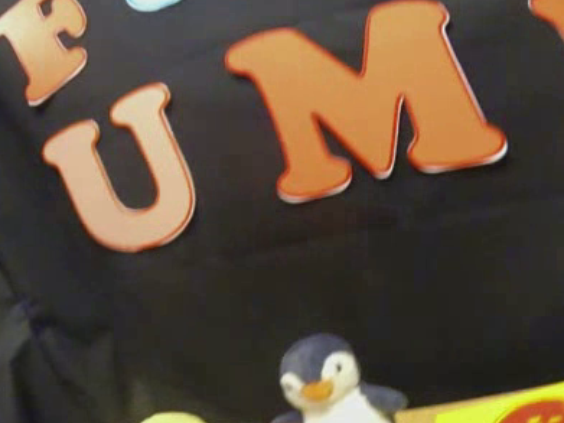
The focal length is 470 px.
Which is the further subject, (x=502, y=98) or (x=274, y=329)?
(x=274, y=329)

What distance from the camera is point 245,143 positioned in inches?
31.16

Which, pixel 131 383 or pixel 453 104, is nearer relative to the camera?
pixel 453 104

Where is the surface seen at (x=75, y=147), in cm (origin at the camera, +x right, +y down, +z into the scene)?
(-40.0, -16.7, 89.6)

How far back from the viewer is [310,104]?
748 millimetres

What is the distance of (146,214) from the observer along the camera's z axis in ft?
2.861

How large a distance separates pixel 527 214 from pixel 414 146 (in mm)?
207

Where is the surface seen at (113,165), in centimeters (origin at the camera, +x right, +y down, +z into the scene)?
(-31.4, -11.3, 87.6)

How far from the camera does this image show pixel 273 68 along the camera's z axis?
2.480 feet

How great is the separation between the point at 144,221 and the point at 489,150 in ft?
2.043

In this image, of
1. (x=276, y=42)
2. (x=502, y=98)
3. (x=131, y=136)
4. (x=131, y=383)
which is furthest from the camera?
(x=131, y=383)

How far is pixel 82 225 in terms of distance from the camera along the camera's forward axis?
3.047 ft

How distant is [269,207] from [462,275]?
0.338 m

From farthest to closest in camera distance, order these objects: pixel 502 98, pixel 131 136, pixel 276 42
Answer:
pixel 131 136
pixel 276 42
pixel 502 98

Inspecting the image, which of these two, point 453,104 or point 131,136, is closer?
point 453,104

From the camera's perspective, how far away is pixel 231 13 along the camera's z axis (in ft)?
2.501

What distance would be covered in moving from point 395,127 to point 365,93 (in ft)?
0.246

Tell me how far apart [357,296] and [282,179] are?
250mm

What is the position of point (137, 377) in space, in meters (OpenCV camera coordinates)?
(-0.318, 0.418, 0.954)

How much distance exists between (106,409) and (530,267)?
37.97 inches

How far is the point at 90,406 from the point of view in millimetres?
951

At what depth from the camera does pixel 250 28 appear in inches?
29.74

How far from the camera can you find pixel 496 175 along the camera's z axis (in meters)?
0.685
